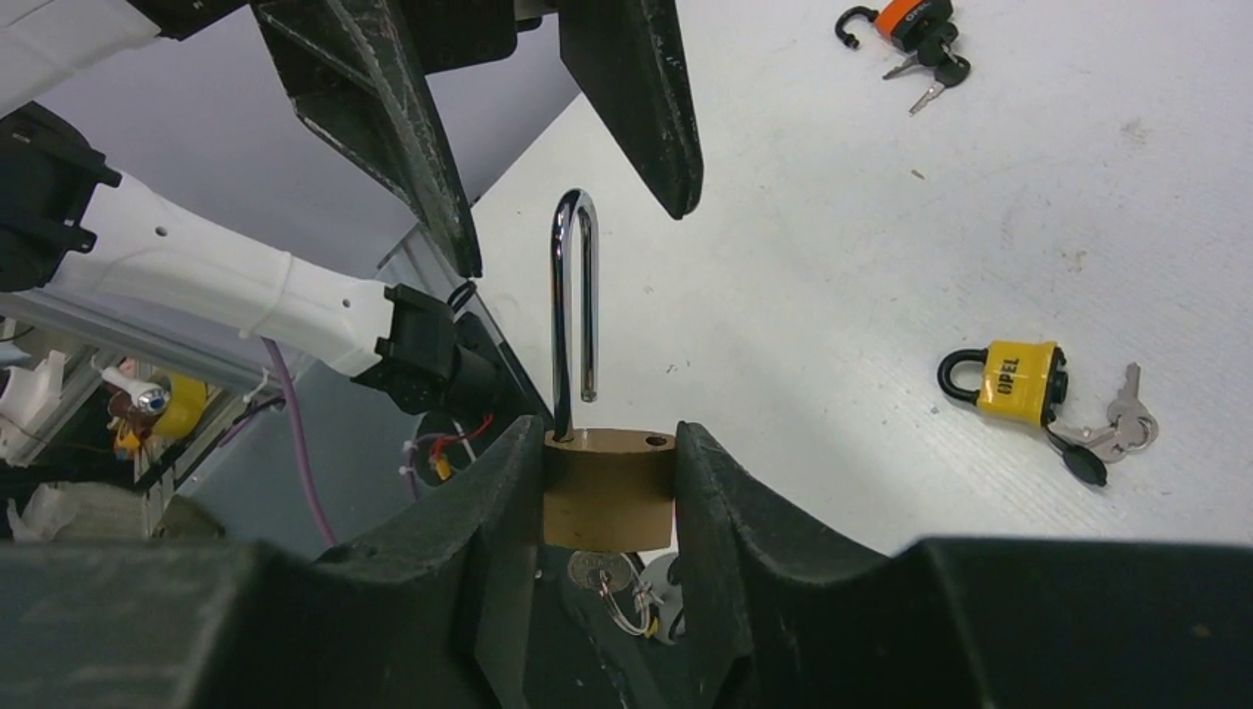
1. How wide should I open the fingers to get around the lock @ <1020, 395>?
I'd estimate 4.5 centimeters.
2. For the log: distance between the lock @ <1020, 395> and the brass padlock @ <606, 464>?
32.3 centimeters
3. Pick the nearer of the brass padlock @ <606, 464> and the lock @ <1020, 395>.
The brass padlock.
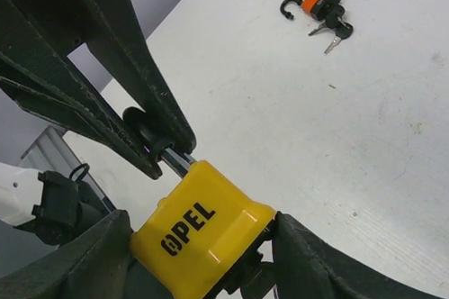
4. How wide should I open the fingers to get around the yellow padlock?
I'd estimate 4.2 centimeters.
